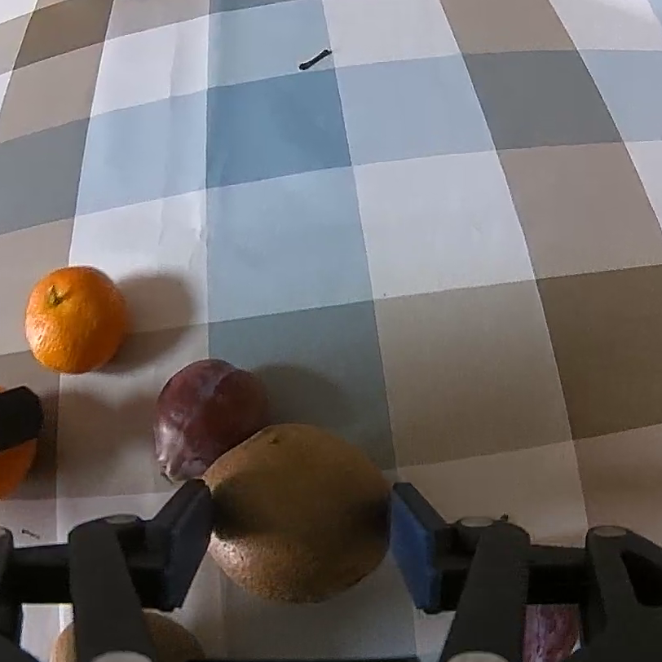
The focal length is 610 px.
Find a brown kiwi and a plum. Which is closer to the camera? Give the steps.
Brown kiwi: pixel (298, 511), depth ≈ 12.9 cm
Plum: pixel (210, 414), depth ≈ 18.7 cm
Compare the depths: 12.9 < 18.7
Closer to the camera: brown kiwi
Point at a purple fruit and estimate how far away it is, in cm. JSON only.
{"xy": [552, 635], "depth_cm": 14.2}
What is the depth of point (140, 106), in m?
0.284
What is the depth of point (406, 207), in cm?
24.0
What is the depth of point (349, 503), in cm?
13.2
